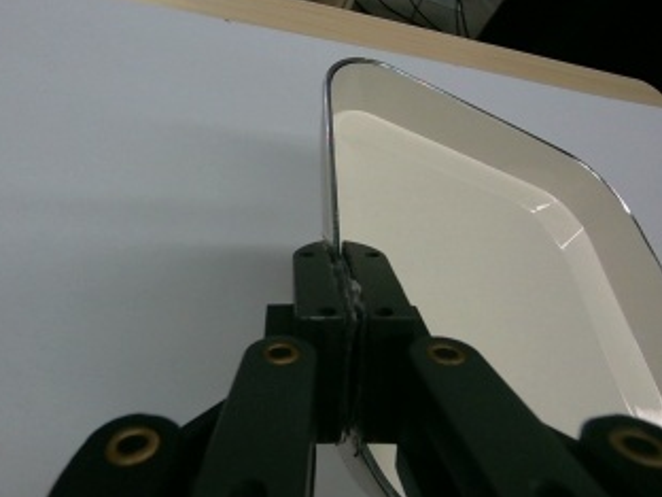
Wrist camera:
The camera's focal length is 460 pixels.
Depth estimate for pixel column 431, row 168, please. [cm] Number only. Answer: 19.2
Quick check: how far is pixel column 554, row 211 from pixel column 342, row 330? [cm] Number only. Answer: 16.9
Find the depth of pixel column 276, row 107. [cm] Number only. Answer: 28.0
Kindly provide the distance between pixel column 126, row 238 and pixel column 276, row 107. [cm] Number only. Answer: 13.3
